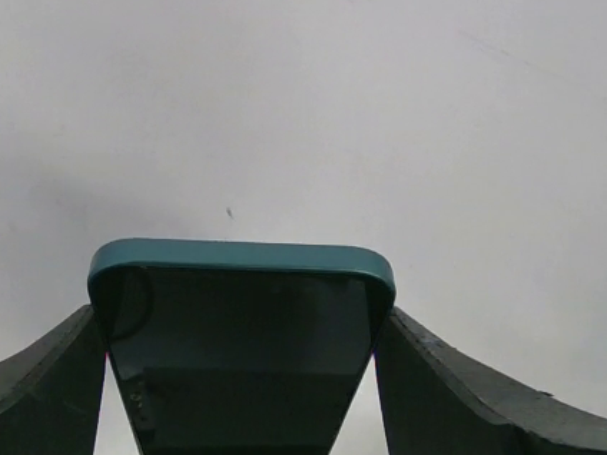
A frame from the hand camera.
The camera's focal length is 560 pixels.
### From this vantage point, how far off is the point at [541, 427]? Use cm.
approximately 7.4 centimeters

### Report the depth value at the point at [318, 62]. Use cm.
approximately 37.3 centimeters

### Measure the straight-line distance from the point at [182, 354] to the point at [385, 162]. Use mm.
approximately 258 millimeters

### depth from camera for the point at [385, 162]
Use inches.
approximately 15.0 inches

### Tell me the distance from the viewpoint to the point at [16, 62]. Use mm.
approximately 326 millimeters

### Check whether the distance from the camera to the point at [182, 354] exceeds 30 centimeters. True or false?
false

